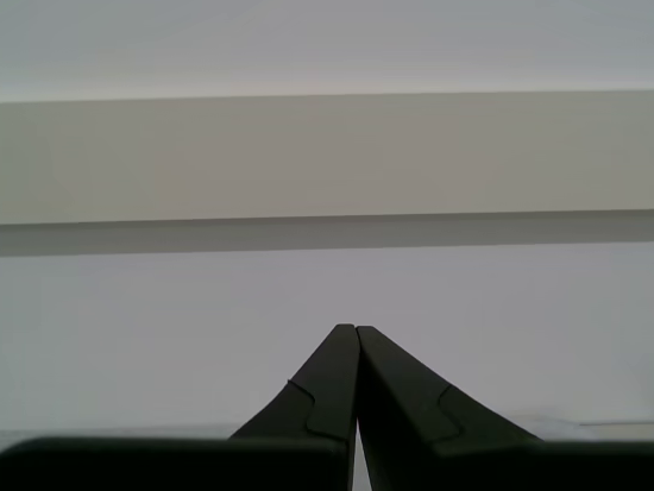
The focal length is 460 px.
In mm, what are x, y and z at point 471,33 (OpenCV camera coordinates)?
(116, -170, 378)

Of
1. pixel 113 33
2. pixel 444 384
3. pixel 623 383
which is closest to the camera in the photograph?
pixel 444 384

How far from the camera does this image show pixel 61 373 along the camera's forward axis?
18.53 inches

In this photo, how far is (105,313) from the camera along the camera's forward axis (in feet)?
1.481

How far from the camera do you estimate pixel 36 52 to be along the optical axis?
367 mm

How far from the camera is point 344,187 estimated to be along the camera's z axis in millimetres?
378

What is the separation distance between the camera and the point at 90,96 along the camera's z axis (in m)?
0.376

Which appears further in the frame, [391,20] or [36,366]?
[36,366]

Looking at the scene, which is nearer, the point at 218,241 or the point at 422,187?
the point at 422,187

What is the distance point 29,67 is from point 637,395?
0.677 m

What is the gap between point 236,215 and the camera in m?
0.382

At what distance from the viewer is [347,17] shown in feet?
1.216

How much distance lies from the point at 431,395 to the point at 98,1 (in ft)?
1.341

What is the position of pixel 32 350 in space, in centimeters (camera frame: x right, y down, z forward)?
(-30.3, 10.8, 46.1)

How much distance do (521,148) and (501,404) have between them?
28.9 centimetres

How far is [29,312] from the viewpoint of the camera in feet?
1.468

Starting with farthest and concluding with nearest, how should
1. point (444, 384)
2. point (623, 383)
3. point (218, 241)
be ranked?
1. point (623, 383)
2. point (218, 241)
3. point (444, 384)

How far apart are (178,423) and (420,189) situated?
358 millimetres

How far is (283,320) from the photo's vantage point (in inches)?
18.24

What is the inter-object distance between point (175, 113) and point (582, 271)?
40.4cm

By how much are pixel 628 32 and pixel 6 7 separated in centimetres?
49.5

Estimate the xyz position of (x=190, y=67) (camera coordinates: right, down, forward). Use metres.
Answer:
(-0.110, -0.144, 0.375)

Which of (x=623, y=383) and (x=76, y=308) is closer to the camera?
(x=76, y=308)
